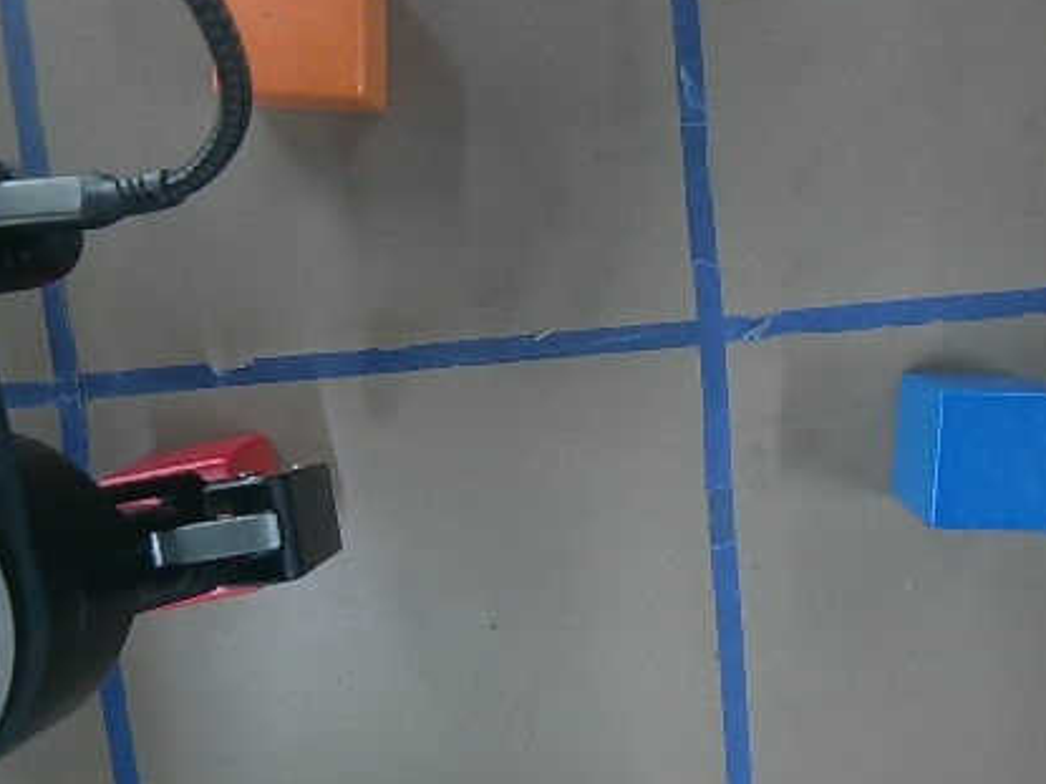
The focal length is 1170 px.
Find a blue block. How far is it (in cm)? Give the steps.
Location: (986, 439)
Edge pixels: (979, 528), (991, 375)
Span in pixels = sqrt((991 - 979)**2 + (528 - 375)**2) = 153 px
Actual span ~ 5.4 cm
Depth = focal length * actual span / span in pixels = 1170 * 5.4 / 153 = 41.3 cm
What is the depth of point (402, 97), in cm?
42.9
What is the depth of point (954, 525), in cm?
40.9
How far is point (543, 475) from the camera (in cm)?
45.4
